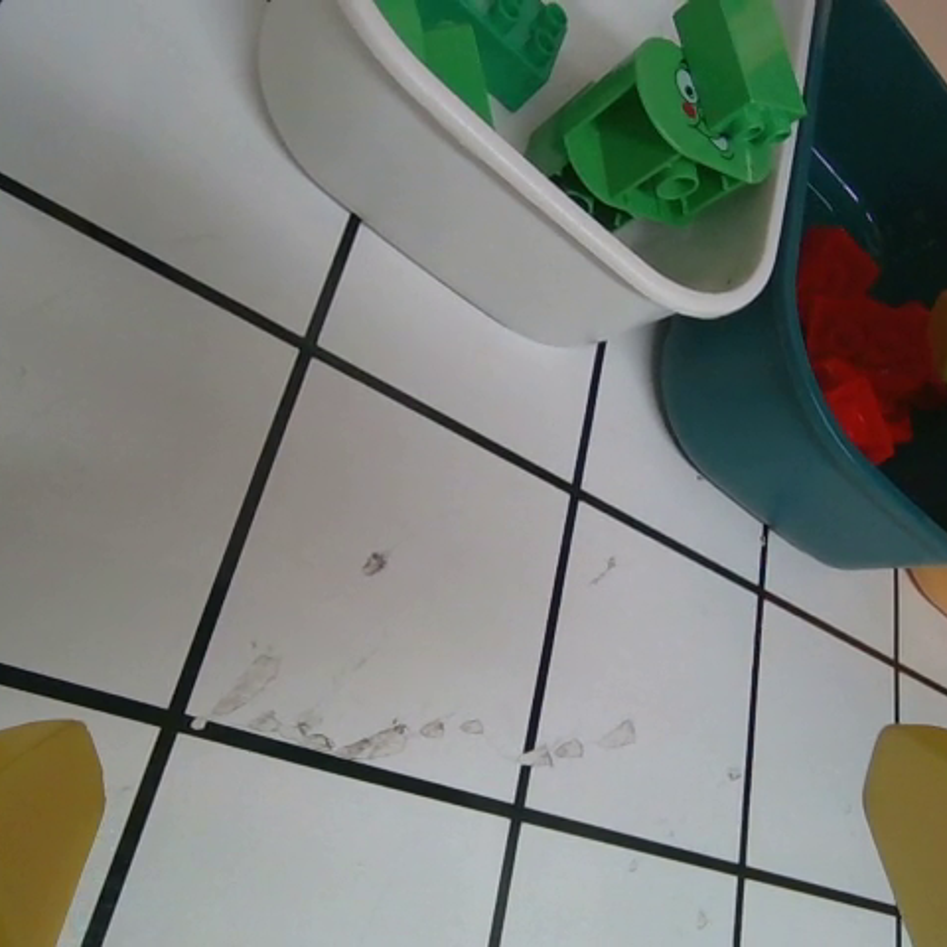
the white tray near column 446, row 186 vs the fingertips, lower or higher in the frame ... higher
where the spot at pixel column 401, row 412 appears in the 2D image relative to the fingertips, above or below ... above
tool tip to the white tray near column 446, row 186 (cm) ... 14.9
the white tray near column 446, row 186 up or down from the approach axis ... up
